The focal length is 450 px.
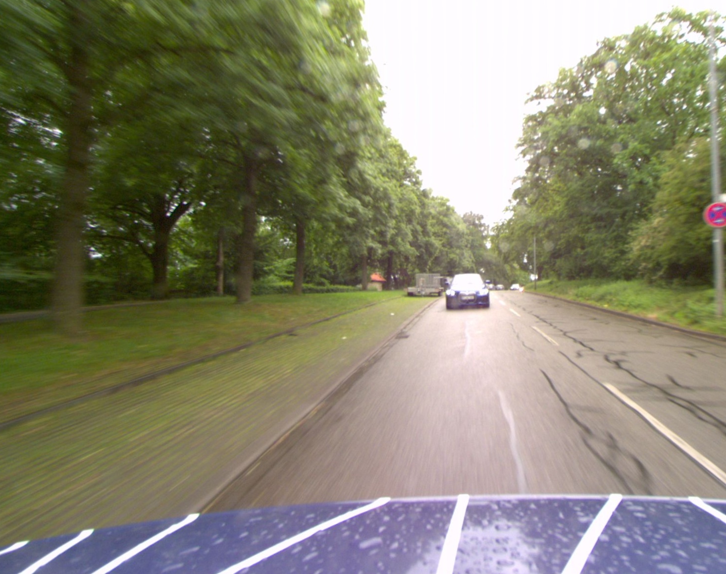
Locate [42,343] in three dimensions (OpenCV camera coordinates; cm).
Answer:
(-472, 84, 830)

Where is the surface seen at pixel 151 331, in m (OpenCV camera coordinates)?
(-4.15, 0.91, 10.65)

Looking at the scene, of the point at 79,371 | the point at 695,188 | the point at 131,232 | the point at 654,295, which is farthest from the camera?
the point at 131,232

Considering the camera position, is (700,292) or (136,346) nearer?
(136,346)

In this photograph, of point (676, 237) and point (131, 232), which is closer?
point (676, 237)

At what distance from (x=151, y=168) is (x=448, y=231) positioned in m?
60.2

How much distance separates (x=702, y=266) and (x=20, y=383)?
63.5ft

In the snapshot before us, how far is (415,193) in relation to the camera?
44260 millimetres

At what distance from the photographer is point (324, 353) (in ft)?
31.1

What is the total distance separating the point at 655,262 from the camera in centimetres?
1623

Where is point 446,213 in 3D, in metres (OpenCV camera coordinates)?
(14.21, -12.03, 72.83)

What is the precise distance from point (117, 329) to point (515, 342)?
8.21 metres

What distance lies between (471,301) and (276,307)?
730 cm

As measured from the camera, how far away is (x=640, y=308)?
13.6m

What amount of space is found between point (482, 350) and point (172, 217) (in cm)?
2373

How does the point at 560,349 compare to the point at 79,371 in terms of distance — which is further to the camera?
the point at 560,349

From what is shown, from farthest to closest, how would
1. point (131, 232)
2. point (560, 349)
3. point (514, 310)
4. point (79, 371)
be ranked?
point (131, 232), point (514, 310), point (560, 349), point (79, 371)

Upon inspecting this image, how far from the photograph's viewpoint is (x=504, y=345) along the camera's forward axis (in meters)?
9.36

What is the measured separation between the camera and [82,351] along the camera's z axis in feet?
27.4

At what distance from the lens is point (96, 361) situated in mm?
7775

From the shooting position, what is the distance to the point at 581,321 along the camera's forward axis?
13.1 meters

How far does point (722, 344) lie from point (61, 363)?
1161 centimetres

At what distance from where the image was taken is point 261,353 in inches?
387
